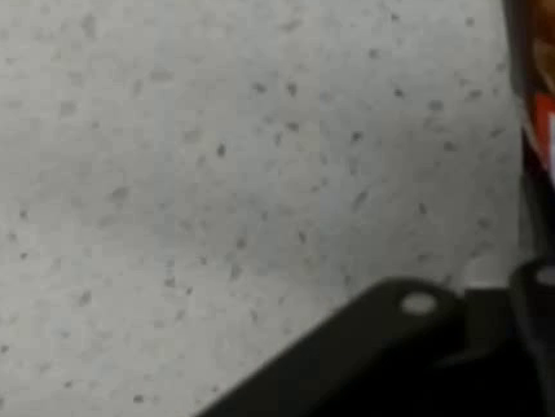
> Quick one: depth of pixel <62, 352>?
20.9 centimetres
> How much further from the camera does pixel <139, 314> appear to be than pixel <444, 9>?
2.7 centimetres
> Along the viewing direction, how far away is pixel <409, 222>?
19.9 centimetres
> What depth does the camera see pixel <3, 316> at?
20.5 centimetres
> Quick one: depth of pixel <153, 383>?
21.3 centimetres
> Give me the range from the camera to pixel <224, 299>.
20.5 centimetres
